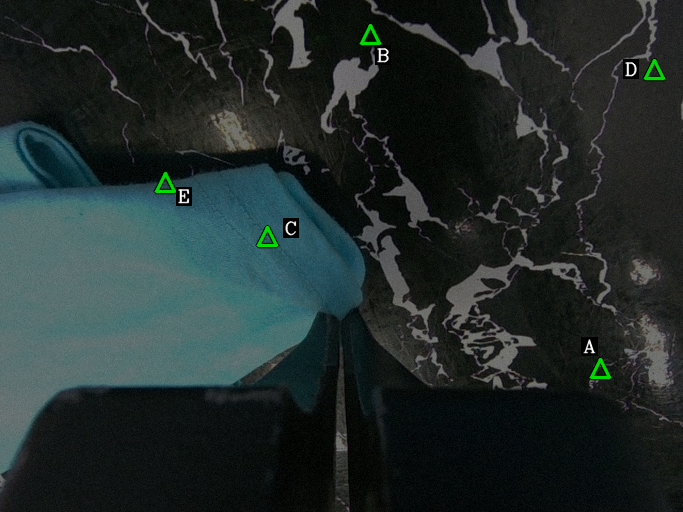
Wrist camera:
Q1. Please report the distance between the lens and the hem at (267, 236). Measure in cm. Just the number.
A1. 12.5

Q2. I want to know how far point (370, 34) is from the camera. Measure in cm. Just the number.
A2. 10.2

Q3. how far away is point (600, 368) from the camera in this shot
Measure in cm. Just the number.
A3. 15.8

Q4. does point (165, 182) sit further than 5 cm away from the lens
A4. yep

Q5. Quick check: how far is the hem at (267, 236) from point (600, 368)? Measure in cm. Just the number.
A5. 13.5

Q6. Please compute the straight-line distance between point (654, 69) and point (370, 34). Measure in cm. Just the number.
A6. 7.0

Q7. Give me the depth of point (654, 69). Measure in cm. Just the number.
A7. 10.1

